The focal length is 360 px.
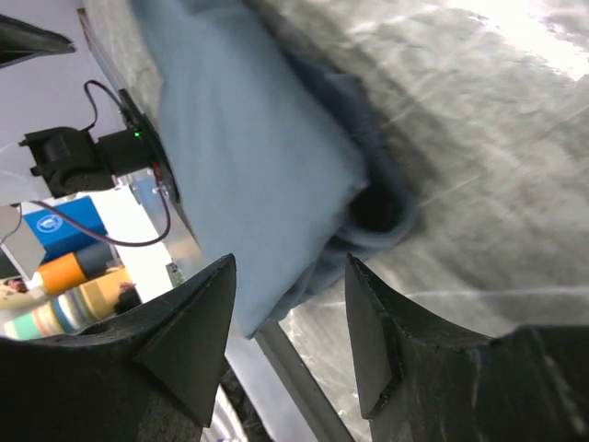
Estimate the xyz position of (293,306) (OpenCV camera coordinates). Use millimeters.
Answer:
(-6, 56, 232)

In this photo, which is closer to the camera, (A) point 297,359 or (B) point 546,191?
(B) point 546,191

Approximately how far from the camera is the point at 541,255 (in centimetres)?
11.2

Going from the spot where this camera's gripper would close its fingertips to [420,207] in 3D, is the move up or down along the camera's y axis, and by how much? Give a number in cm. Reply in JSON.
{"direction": "up", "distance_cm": 2.3}

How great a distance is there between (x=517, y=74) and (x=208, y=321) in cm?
11.1

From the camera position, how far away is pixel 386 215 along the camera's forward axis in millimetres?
157

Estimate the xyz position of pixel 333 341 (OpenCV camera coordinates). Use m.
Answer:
(0.024, 0.094, 0.279)

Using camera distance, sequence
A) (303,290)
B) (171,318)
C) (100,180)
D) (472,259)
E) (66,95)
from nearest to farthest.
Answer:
(171,318)
(472,259)
(303,290)
(100,180)
(66,95)

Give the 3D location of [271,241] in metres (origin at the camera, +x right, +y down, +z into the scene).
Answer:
(-0.016, 0.012, 0.187)

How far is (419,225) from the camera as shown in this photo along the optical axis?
5.95 inches

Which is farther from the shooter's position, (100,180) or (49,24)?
(49,24)

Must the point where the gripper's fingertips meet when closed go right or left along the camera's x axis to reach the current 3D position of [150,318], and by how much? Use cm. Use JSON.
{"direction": "left", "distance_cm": 3.0}

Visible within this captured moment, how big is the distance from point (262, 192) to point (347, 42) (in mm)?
76

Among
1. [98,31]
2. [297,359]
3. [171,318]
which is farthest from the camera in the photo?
[98,31]

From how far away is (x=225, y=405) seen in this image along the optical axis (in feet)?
3.541

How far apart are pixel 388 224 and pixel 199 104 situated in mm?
130

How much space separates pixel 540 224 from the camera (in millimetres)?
108

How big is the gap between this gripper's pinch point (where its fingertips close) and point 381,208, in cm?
4.7

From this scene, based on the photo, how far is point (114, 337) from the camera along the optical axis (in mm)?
68

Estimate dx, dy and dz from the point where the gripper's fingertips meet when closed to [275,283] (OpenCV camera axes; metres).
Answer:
(-0.009, 0.017, 0.050)

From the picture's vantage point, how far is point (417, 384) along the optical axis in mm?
55

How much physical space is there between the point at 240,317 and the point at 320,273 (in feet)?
0.306

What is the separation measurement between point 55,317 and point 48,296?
0.581 ft

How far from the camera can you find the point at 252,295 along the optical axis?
231 millimetres

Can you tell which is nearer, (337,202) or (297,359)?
(337,202)

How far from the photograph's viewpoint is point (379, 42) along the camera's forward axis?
13.0 centimetres
